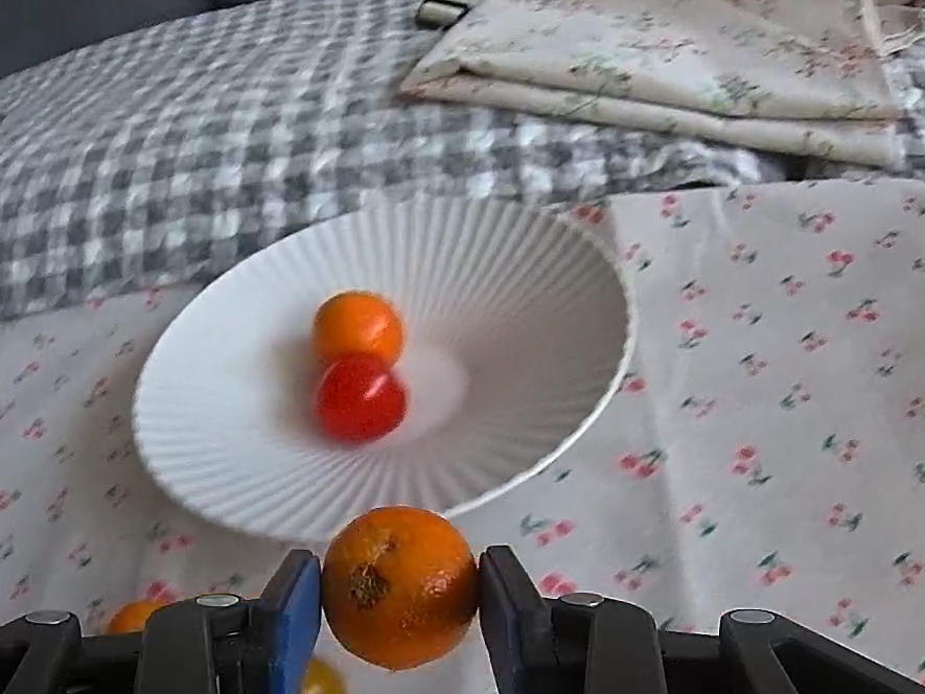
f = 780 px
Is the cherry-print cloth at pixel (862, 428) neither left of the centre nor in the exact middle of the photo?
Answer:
Yes
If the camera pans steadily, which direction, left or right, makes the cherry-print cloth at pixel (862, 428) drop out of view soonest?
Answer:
Left
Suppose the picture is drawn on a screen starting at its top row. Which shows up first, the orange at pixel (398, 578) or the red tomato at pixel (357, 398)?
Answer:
The red tomato
